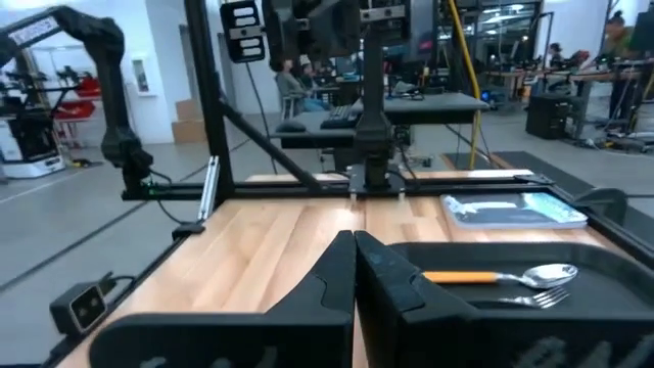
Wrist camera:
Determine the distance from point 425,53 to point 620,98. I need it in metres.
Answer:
~4.86 m
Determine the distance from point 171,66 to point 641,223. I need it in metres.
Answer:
~6.32 m
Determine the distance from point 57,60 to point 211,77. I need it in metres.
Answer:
~5.71 m
